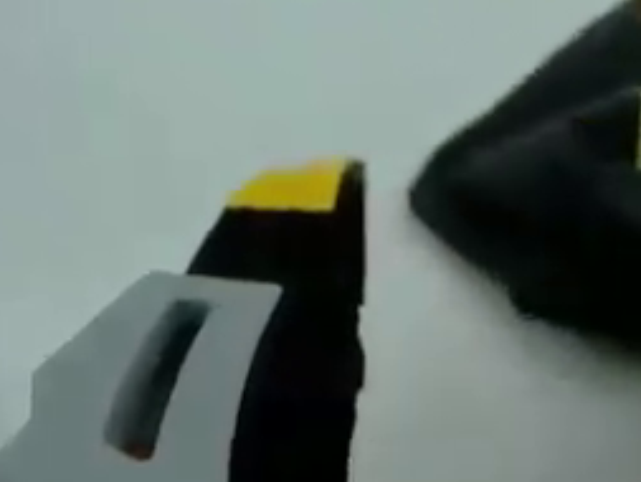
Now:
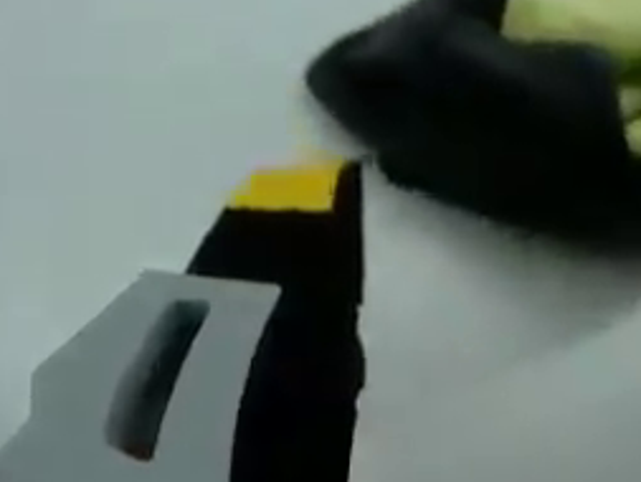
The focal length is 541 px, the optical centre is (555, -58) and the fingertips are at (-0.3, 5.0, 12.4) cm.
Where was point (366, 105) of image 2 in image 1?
[477, 230]
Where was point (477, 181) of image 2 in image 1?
[580, 295]
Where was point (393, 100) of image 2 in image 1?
[515, 230]
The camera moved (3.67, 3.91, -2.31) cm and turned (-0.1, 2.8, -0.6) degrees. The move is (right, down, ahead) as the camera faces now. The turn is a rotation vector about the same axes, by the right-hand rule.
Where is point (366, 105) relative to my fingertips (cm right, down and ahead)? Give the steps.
In image 1: (477, 230)
Lens distortion: too large to triangulate
Depth: about 19.0 cm
Right of the camera: about -7.2 cm
Down from the camera: about 6.2 cm
Offset = (right, down, depth) - fingertips = (-7.2, 6.2, 19.0) - (-0.3, 5.0, 12.4) = (-6.9, 1.2, 6.6) cm
Between the fingers? no
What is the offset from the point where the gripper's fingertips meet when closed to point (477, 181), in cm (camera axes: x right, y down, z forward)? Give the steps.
In image 1: (580, 295)
Lens distortion: too large to triangulate
Depth: about 16.8 cm
Right of the camera: about -2.6 cm
Down from the camera: about 8.0 cm
Offset = (right, down, depth) - fingertips = (-2.6, 8.0, 16.8) - (-0.3, 5.0, 12.4) = (-2.3, 3.0, 4.4) cm
Between the fingers? no
